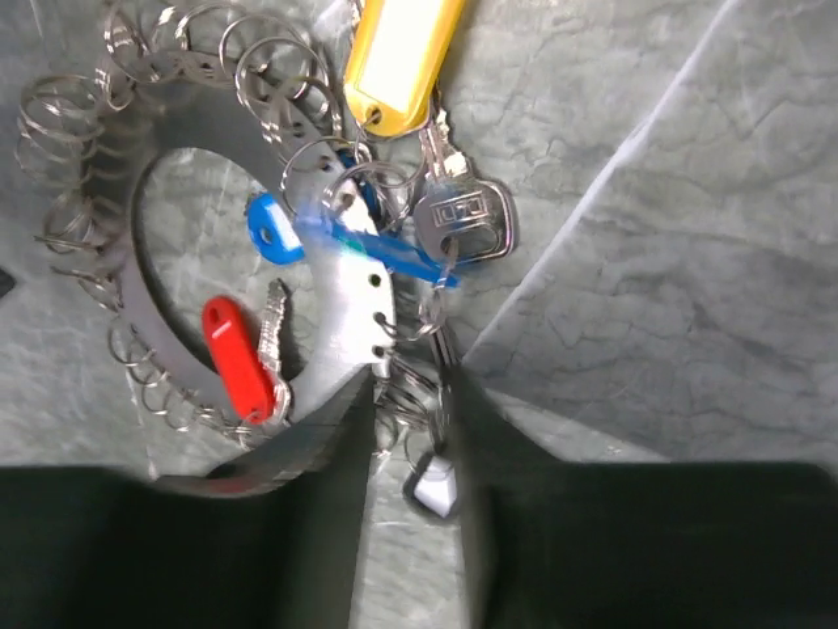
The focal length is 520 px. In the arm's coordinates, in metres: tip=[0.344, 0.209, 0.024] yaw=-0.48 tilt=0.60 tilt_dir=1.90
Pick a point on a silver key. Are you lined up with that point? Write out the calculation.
Silver key: pixel (275, 308)
Going straight down, the gripper lands at: (426, 359)
Gap right in the image ≈ -0.058 m
Gap up in the image ≈ 0.005 m
Image right, in the arm's axes = (cos(yaw), sin(yaw)) = (cos(-0.48), sin(-0.48)) = (0.887, -0.462)
Image up, in the arm's axes = (-sin(yaw), cos(yaw)) = (0.462, 0.887)
Move = gap right × image right + gap up × image up = -0.058 × (0.887, -0.462) + 0.005 × (0.462, 0.887) = (-0.049, 0.031) m
Goal = tip + move = (0.344, 0.209) + (-0.049, 0.031) = (0.295, 0.240) m
Length of the move = √((-0.049)² + 0.031²) = 0.058 m
Lined up (within 0.02 m)? 0.058 ≥ 0.02, so no
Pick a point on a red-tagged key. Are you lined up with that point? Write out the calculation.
Red-tagged key: pixel (249, 385)
Going straight down, the gripper lands at: (426, 359)
Gap right in the image ≈ -0.065 m
Gap up in the image ≈ -0.023 m
Image right, in the arm's axes = (cos(yaw), sin(yaw)) = (cos(-0.48), sin(-0.48)) = (0.887, -0.462)
Image up, in the arm's axes = (-sin(yaw), cos(yaw)) = (0.462, 0.887)
Move = gap right × image right + gap up × image up = -0.065 × (0.887, -0.462) + (-0.023) × (0.462, 0.887) = (-0.068, 0.010) m
Goal = tip + move = (0.344, 0.209) + (-0.068, 0.010) = (0.276, 0.219) m
Length of the move = √((-0.068)² + 0.010²) = 0.069 m
Lined up (within 0.02 m)? 0.069 ≥ 0.02, so no
